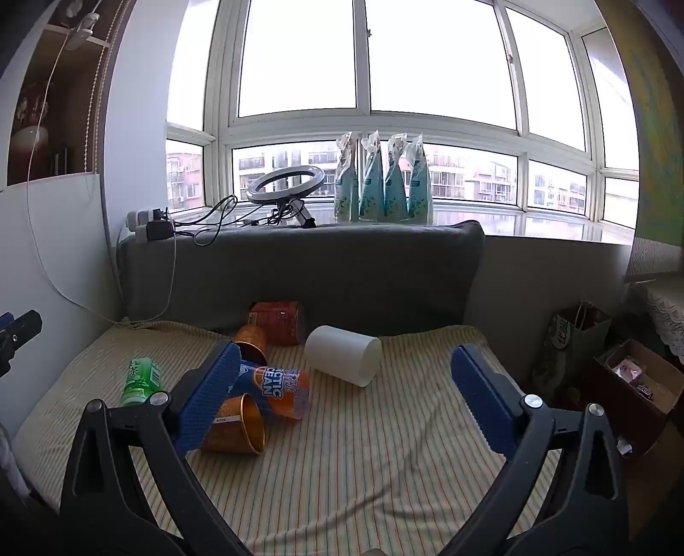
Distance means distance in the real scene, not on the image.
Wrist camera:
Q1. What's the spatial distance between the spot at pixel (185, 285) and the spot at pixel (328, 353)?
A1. approx 35.0 centimeters

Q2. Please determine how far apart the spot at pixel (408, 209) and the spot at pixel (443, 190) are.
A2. 70.7 centimeters or so.

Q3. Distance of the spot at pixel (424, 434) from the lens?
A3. Around 25.8 centimeters.

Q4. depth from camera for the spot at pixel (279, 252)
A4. Around 47.6 centimeters.

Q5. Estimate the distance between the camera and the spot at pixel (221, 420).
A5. It's 21.5 centimeters away.

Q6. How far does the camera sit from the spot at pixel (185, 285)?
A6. Estimated at 48.4 centimeters.

